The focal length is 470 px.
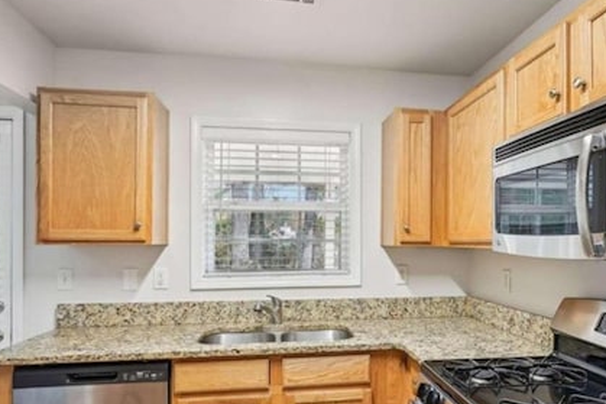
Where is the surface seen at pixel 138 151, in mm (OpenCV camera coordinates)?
(-795, -238, 2396)

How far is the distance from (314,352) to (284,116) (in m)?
1.42

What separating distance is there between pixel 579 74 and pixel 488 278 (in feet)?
4.95

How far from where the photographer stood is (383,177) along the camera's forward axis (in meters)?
2.80

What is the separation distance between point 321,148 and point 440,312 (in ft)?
4.13

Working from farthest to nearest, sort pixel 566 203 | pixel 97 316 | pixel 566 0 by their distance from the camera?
pixel 97 316 > pixel 566 0 > pixel 566 203

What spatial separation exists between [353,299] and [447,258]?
0.67m

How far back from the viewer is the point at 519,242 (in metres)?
1.60

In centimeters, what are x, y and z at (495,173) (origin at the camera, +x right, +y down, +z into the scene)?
(78, -12, 184)

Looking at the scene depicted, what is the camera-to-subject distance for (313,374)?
2077 millimetres

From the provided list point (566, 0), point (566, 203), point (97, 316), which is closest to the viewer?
point (566, 203)

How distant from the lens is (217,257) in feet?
9.21

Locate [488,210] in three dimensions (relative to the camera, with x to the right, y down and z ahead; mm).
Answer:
(816, 39, 1979)

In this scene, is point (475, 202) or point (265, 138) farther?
point (265, 138)

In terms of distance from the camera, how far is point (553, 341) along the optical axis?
186 centimetres

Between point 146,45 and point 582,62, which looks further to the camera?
point 146,45

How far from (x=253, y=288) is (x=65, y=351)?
101 cm

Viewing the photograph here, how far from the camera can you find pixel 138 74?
9.16ft

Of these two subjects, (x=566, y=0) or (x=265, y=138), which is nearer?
(x=566, y=0)

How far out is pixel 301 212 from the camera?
9.46ft

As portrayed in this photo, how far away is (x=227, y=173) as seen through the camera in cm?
285

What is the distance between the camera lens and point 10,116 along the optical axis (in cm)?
266

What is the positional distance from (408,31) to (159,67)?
140cm
